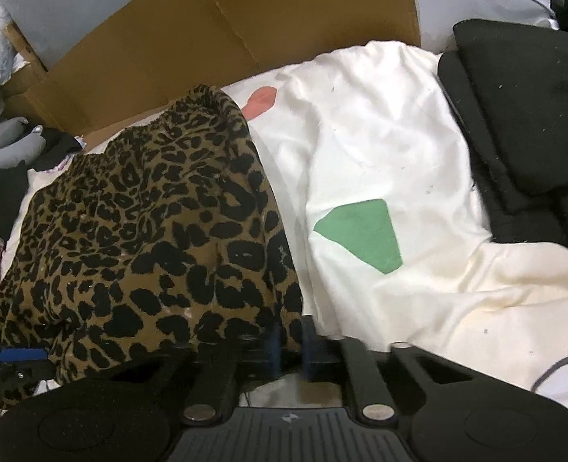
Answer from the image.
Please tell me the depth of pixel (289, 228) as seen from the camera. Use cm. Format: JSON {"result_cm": 19}
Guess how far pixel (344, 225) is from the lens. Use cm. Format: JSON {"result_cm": 17}
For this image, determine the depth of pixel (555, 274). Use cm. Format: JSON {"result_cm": 11}
